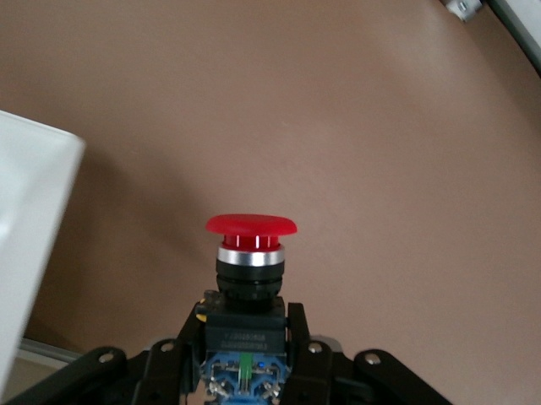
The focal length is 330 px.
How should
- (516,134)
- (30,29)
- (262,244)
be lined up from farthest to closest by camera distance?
(516,134), (30,29), (262,244)

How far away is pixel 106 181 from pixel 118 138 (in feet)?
0.16

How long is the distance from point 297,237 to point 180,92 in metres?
0.21

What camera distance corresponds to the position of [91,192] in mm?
352

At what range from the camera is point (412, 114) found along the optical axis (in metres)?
0.38

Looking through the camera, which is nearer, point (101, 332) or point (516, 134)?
point (101, 332)

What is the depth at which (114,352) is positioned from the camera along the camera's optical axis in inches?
4.54

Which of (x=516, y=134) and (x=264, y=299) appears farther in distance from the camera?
(x=516, y=134)

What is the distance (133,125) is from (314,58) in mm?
213

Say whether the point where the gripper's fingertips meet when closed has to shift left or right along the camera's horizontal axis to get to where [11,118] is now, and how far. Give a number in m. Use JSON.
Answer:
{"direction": "left", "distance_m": 0.159}

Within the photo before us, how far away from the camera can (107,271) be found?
0.36m

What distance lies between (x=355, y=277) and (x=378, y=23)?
0.970 feet

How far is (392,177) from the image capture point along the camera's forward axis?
0.38 metres

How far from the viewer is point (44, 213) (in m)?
0.22

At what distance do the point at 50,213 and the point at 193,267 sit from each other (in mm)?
174

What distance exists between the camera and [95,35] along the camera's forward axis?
1.132 feet

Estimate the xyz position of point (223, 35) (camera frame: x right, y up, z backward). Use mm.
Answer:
(-54, 186, -357)

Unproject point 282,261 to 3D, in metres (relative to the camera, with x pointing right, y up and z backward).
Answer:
(0.004, -0.025, -0.142)

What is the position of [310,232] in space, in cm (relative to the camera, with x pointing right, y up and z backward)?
(4.4, -3.3, -37.7)

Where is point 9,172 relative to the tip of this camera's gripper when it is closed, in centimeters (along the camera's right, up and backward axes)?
(-16.6, 8.1, -5.4)

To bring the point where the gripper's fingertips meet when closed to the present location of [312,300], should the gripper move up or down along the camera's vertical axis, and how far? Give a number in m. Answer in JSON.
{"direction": "down", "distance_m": 0.053}

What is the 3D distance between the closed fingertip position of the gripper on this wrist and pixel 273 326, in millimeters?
34

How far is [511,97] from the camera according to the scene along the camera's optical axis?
1.283ft

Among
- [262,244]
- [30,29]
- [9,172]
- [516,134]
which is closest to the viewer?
[262,244]

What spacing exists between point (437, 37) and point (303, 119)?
0.613ft

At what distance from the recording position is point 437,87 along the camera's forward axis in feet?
1.25

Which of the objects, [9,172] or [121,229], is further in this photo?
[121,229]
